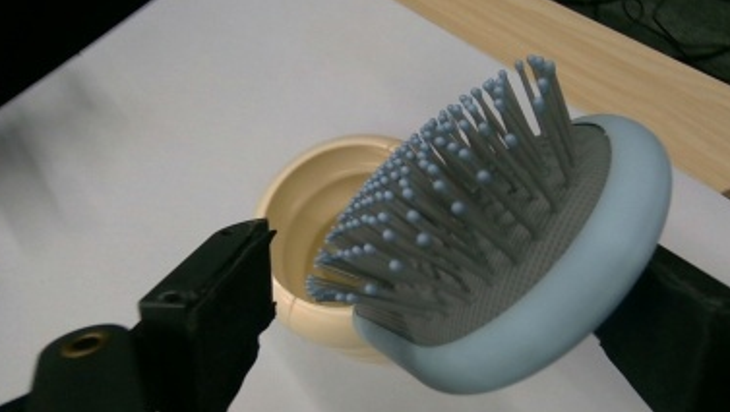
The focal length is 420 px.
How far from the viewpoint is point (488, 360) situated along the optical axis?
83mm

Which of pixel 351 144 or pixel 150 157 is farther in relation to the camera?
pixel 150 157

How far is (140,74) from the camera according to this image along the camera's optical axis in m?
0.424

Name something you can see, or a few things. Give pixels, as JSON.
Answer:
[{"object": "light-blue hairbrush", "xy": [514, 271]}]

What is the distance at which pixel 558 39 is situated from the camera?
35.0 centimetres

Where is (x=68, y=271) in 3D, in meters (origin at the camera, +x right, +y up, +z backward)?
(-0.233, -0.052, -0.338)

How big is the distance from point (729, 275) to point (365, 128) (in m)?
0.249

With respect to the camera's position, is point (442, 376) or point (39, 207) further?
point (39, 207)

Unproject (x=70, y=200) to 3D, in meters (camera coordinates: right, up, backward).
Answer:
(-0.253, 0.005, -0.372)

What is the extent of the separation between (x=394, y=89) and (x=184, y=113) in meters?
0.190

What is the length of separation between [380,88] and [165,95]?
0.680 feet

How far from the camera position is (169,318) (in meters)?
0.066

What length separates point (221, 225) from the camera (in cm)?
32.2

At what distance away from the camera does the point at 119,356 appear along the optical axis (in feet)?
0.202

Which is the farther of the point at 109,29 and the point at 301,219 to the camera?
the point at 109,29

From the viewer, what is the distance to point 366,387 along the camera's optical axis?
24.6cm

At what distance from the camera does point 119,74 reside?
1.416ft

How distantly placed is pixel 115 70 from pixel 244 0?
149 mm
